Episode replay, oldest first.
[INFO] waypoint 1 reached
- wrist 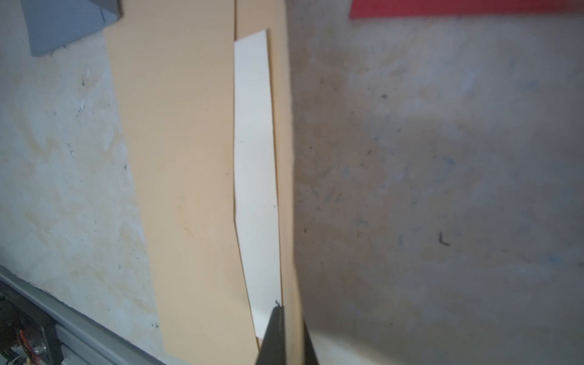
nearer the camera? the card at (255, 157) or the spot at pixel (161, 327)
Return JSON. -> {"value": "card at (255, 157)"}
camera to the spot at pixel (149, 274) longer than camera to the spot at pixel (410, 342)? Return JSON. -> {"value": true}
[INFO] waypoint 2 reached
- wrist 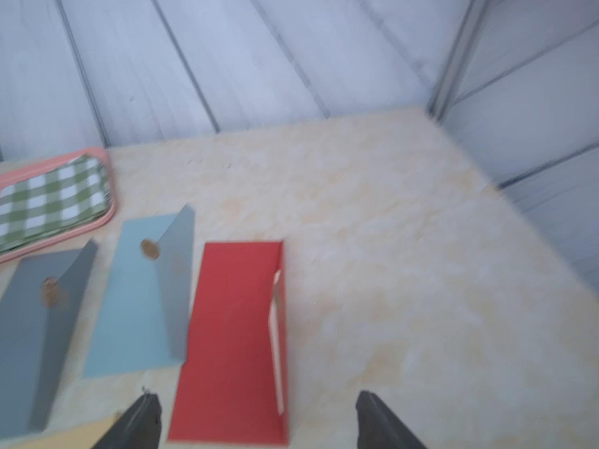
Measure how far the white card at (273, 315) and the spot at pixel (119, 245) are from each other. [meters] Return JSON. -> {"value_m": 0.233}
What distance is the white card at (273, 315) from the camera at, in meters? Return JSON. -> {"value_m": 0.273}
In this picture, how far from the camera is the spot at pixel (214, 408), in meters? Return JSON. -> {"value_m": 0.231}
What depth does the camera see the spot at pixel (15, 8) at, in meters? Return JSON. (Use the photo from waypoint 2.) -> {"value_m": 0.381}
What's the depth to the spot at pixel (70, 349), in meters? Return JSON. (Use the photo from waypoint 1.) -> {"value_m": 0.241}
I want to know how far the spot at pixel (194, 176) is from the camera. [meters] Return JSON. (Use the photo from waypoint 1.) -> {"value_m": 0.110}
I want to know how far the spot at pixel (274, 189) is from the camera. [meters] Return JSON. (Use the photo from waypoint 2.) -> {"value_m": 0.422}
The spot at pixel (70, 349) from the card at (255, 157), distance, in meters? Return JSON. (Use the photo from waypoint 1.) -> {"value_m": 0.341}
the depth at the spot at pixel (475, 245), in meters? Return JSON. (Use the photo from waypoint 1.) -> {"value_m": 0.069}
